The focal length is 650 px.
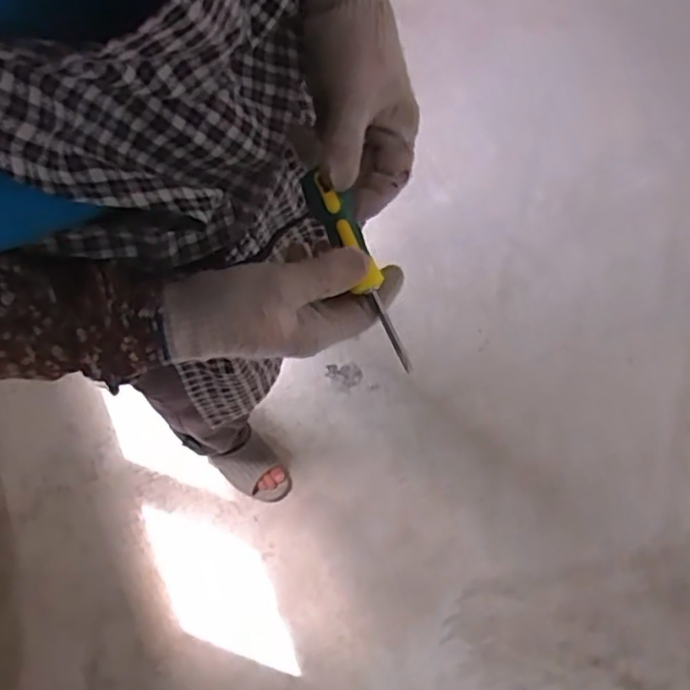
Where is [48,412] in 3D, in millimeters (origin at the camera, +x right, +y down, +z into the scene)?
(-537, 121, 1181)

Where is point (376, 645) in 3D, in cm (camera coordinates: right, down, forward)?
(5.3, 50.2, 110.2)

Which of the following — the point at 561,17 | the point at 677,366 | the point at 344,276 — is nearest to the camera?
the point at 344,276

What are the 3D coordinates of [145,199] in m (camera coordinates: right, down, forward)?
(-0.101, -0.074, 0.326)

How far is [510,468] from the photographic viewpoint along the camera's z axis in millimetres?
1237

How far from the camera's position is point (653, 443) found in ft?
4.21

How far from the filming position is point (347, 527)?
116.4cm

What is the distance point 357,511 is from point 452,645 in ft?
0.89

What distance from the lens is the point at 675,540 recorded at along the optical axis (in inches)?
47.90

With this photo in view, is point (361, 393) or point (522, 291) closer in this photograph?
point (361, 393)

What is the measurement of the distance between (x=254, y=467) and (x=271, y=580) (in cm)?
19.4

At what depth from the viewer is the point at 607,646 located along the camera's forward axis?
1.12 m

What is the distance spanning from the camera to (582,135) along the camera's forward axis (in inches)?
61.98

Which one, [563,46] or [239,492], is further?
[563,46]

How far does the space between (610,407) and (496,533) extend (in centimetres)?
35.3

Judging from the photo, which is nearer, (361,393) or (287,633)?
(287,633)

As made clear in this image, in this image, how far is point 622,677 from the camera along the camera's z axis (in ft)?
3.65

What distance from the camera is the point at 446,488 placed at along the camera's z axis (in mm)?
1207

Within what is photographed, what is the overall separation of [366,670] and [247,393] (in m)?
0.62

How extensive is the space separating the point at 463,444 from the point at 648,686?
0.50 meters

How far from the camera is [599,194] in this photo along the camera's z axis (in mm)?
1507

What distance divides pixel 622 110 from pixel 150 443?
53.65 inches

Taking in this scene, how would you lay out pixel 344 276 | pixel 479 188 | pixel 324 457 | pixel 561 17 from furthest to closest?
1. pixel 561 17
2. pixel 479 188
3. pixel 324 457
4. pixel 344 276
